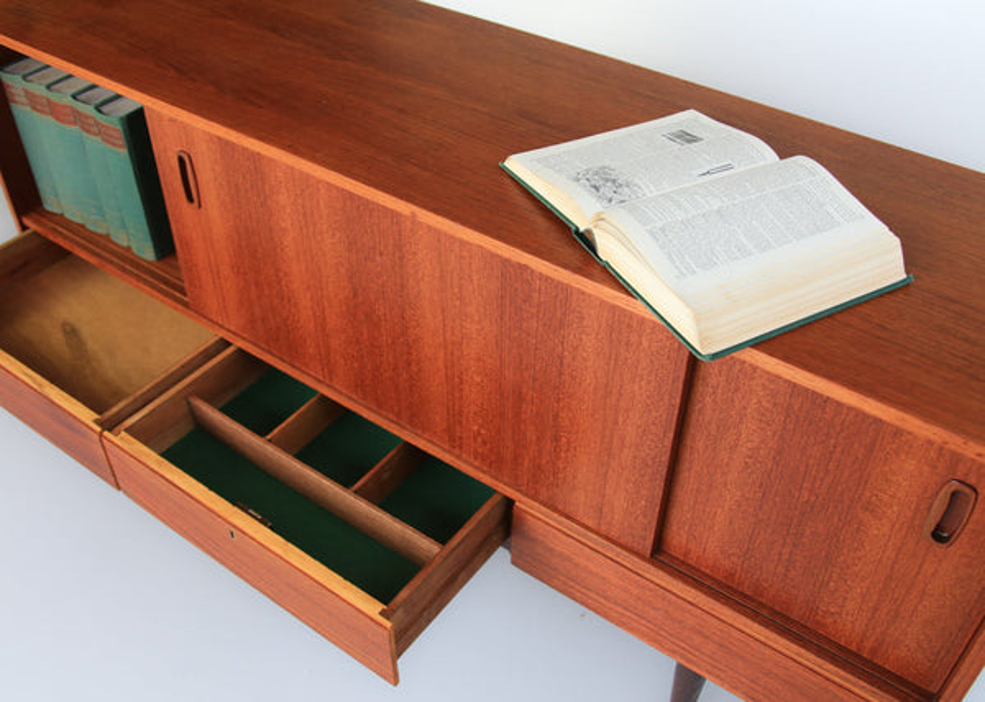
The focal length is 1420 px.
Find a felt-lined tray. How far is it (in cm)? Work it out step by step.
Position in the image: (309, 502)
Opposite edges: (138, 414), (460, 584)
Size in pixels = √((460 − 138)² + (584 − 414)²) = 364 px
Actual size ≈ 40.4 cm
Distance from the camera = focal length × actual size ÷ size in pixels = 1420 × 40.4 ÷ 364 = 157.6 cm
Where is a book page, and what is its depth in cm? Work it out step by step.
Position in the image: (734, 222)
Opposite edges: (600, 245), (862, 205)
Size in pixels = √((862 − 600)² + (245 − 205)²) = 265 px
Actual size ≈ 22.8 cm
Distance from the camera = focal length × actual size ÷ size in pixels = 1420 × 22.8 ÷ 265 = 122.2 cm
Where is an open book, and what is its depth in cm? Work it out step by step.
Position in the image: (716, 228)
Opposite edges: (506, 159), (903, 284)
Size in pixels = √((903 − 506)² + (284 − 159)²) = 416 px
Actual size ≈ 35.8 cm
Distance from the camera = focal length × actual size ÷ size in pixels = 1420 × 35.8 ÷ 416 = 122.2 cm
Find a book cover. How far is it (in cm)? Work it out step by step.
Position in the image: (135, 177)
Opposite edges: (115, 99), (156, 258)
Size in pixels = √((156 − 115)² + (258 − 99)²) = 164 px
Actual size ≈ 19.8 cm
Distance from the camera = focal length × actual size ÷ size in pixels = 1420 × 19.8 ÷ 164 = 171.4 cm
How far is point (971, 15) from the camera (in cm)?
148.0
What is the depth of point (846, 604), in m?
1.258
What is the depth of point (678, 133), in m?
1.361
